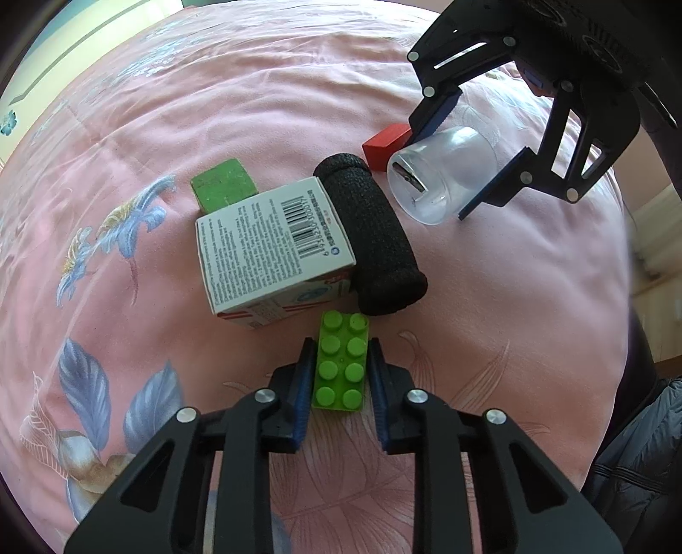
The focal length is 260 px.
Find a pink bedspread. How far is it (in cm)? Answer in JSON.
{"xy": [265, 98], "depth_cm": 17.8}
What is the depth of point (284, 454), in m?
0.094
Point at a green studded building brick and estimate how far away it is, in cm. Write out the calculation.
Location: (341, 362)
Endpoints: (317, 359), (365, 363)
Apparent size = √((365 − 317)² + (363 − 359)²) = 48 px
Actual size ≈ 1.9 cm
Depth = focal length × actual size / apparent size = 260 × 1.9 / 48 = 10.3 cm
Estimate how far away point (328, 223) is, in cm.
9.4
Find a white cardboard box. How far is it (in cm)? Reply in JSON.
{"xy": [273, 238], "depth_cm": 9.1}
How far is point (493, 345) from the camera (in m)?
0.115
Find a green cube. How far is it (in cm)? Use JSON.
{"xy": [223, 183], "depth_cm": 11.7}
